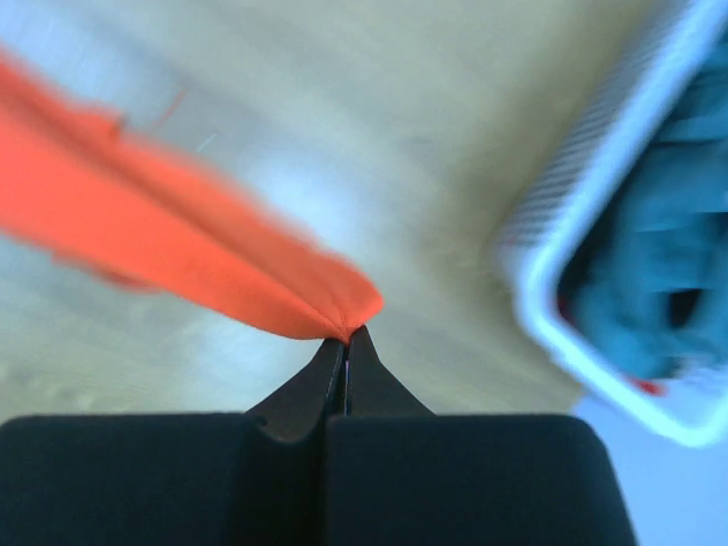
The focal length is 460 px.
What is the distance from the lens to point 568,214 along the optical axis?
0.897 ft

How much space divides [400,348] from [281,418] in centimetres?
31.1

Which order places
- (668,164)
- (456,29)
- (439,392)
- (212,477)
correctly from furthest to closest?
(439,392)
(456,29)
(668,164)
(212,477)

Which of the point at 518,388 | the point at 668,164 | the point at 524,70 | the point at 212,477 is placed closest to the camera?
the point at 212,477

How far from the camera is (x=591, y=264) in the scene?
0.319 m

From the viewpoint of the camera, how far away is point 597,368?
0.314 meters

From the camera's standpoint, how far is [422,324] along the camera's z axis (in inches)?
15.13

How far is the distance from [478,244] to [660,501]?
1.052ft

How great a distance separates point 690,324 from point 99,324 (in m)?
0.394

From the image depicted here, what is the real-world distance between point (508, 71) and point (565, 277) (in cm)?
17.0

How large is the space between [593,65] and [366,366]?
40.1cm

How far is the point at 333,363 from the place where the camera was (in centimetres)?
10.9

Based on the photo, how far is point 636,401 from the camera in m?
0.337

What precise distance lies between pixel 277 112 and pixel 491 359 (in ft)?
0.923

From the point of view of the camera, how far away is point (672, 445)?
43.6 centimetres

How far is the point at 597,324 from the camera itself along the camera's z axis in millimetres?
307

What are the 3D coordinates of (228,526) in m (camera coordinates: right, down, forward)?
(-0.010, 0.018, 0.033)

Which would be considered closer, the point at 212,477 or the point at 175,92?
the point at 212,477

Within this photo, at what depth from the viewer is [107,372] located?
0.305 metres

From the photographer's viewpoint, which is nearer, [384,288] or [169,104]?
[169,104]

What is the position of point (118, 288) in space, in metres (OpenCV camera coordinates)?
(-0.161, 0.010, 0.296)

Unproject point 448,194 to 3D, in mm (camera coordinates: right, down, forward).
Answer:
(68, -64, 367)

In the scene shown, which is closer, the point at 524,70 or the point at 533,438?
the point at 533,438
